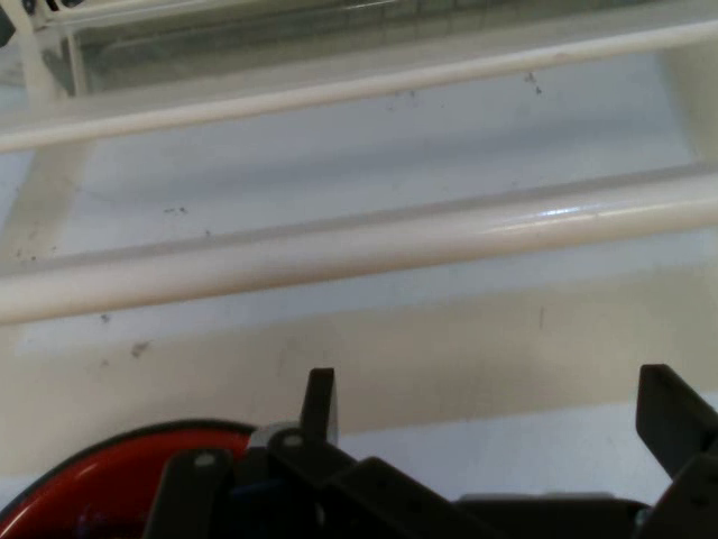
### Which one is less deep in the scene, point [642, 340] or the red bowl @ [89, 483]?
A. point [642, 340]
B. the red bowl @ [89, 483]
B.

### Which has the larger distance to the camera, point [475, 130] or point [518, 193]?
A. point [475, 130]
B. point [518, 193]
A.

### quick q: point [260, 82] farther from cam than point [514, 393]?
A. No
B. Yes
A.

